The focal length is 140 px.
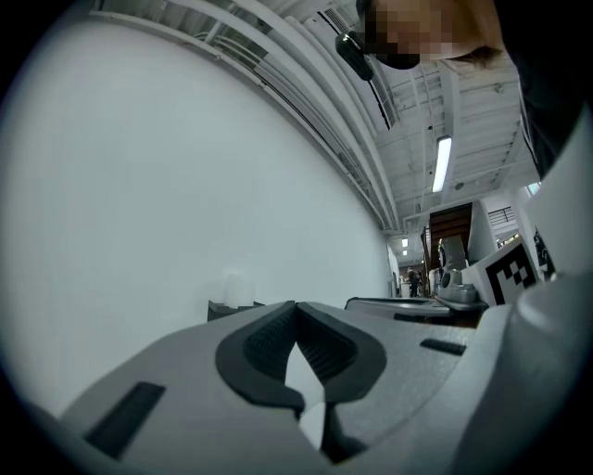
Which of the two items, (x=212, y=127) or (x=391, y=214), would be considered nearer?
(x=212, y=127)

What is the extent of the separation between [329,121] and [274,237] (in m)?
1.330

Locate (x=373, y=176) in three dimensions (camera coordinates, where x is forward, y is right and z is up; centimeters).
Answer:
(170.2, 106.9, 82.3)

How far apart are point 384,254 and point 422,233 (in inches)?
88.39

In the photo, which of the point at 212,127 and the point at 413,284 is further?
the point at 413,284

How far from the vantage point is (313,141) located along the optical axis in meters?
1.331

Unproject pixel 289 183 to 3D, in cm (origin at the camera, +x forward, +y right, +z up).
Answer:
(84.1, -4.4, 33.2)

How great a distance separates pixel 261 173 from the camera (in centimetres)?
67.8

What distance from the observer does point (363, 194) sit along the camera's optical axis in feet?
6.626

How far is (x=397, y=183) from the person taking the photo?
2254mm

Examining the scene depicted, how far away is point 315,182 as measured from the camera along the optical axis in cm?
112.0

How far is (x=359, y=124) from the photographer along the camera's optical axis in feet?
3.487

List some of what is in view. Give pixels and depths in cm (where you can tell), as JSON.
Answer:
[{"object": "holder", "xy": [232, 307]}, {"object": "roll", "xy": [237, 288], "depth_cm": 45.7}]

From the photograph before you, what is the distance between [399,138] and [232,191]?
225.6 cm

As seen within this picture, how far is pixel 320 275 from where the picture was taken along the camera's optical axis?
87.9 cm

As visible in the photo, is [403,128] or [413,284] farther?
[413,284]

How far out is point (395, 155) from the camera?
1717 mm

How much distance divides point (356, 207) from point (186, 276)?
6.848 ft
